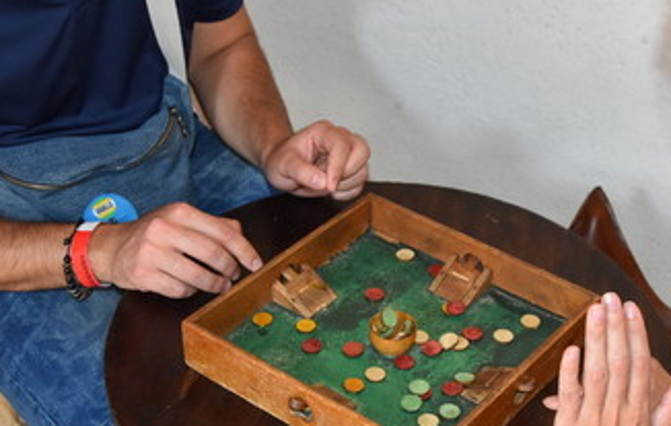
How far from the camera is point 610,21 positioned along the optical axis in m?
2.25

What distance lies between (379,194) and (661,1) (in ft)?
2.11

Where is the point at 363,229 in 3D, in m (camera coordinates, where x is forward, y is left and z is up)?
(1.95, -0.05, -0.03)

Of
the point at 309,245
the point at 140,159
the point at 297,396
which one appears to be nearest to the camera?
the point at 297,396

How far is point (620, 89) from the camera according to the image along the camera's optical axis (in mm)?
2307

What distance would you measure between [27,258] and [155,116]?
17.0 inches

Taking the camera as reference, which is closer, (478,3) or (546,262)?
(546,262)

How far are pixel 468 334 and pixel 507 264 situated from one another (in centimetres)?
14

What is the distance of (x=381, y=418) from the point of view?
154 cm

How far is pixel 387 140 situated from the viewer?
9.06 ft

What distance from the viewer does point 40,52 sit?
1.93m

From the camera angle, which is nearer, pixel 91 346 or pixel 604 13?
pixel 91 346

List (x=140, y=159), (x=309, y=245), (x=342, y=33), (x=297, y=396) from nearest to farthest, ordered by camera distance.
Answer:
(x=297, y=396), (x=309, y=245), (x=140, y=159), (x=342, y=33)

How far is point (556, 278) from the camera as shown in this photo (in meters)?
1.70

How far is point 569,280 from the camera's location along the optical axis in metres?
1.78

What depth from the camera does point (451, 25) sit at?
8.17 ft

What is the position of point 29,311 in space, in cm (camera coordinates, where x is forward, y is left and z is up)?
(192, 49, -16)

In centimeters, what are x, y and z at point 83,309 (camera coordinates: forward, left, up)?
(193, 41, -16)

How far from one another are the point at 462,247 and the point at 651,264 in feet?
2.65

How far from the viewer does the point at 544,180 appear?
2.53 m

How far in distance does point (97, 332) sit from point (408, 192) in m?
0.58

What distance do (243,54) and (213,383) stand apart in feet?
2.86

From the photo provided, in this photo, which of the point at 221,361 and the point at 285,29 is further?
the point at 285,29
